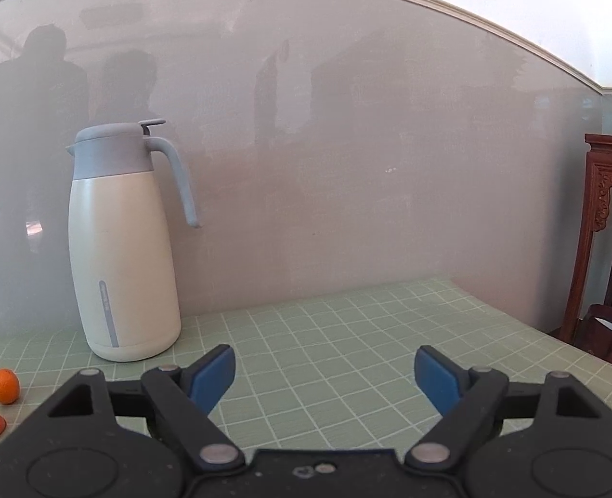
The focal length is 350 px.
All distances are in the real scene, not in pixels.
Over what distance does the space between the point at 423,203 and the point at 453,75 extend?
0.276 metres

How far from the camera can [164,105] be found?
0.456 metres

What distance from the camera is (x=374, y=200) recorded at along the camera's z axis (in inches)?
23.71

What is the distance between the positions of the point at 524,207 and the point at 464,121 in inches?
11.47

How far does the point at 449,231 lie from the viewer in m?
0.677

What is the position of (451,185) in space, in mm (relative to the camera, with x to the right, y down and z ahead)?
(286, -127, 659)

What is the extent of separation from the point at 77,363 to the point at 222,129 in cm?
37.3

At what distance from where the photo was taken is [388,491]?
0.045m

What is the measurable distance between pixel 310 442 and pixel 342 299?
30.5cm

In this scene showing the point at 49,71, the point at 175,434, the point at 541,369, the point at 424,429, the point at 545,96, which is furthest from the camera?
the point at 545,96

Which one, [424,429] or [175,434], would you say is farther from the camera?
[424,429]

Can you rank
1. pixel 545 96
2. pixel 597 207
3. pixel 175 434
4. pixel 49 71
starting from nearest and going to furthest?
pixel 175 434 → pixel 49 71 → pixel 597 207 → pixel 545 96

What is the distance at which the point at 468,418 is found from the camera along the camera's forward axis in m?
0.063

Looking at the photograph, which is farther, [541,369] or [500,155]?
[500,155]

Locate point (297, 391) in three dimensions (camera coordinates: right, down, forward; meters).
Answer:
(-0.009, 0.142, 0.340)

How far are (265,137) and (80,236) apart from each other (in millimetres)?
298

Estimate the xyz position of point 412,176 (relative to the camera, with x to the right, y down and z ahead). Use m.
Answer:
(0.191, -0.132, 0.622)

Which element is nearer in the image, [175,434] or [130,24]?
[175,434]

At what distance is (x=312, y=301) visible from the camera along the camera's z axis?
551mm

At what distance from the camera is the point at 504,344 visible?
40.0 cm

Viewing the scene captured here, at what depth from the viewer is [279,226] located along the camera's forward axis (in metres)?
0.553

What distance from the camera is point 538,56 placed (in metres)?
0.703

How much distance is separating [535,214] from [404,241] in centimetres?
43.8
